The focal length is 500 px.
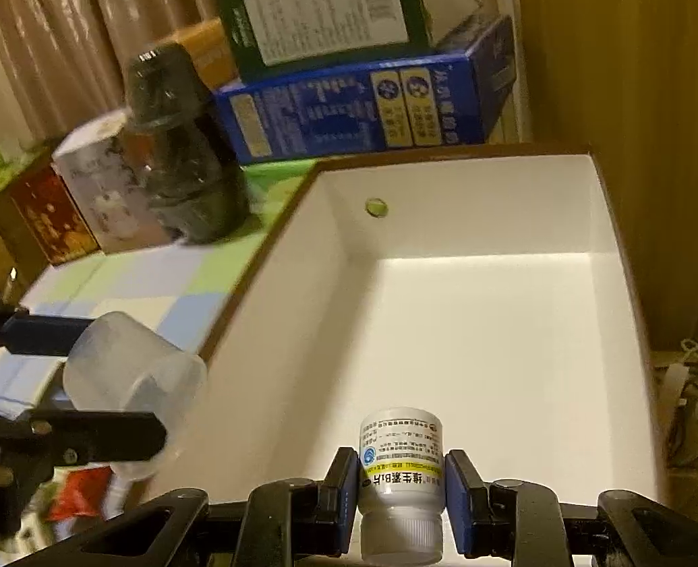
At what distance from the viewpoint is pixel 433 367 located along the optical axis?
38.7 centimetres

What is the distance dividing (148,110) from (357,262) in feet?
0.967

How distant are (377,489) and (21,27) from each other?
223.8 cm

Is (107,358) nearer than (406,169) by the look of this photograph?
Yes

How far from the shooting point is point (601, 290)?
1.177 feet

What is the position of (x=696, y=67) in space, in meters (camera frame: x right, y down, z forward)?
(0.440, -0.302, 0.504)

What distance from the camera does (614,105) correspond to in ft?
1.890

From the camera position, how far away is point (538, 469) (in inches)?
11.55

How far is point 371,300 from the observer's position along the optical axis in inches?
18.48

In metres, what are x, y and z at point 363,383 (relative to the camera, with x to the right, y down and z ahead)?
(0.011, 0.078, 0.393)

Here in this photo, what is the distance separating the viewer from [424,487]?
12.5 centimetres

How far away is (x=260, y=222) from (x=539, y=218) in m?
0.359

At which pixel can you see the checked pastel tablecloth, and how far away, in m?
(133, 286), 0.626 m

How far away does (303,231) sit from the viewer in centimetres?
42.7

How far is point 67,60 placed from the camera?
62.62 inches

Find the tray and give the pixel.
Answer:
(618, 306)

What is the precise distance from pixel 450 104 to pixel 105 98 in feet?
5.247

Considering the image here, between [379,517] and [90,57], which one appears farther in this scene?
[90,57]
